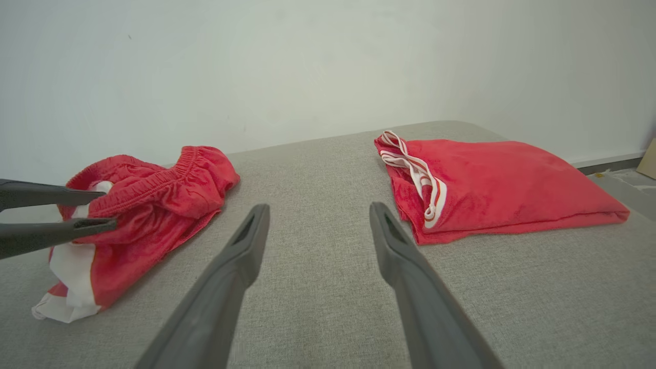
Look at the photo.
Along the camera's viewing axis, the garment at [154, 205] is 23.5cm out.
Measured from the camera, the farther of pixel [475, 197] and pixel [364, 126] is pixel [364, 126].
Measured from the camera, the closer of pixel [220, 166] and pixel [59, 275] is pixel [59, 275].
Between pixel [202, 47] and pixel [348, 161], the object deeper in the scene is pixel [202, 47].
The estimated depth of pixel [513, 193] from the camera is 23.1cm.
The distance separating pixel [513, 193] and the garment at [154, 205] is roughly 34.1cm.
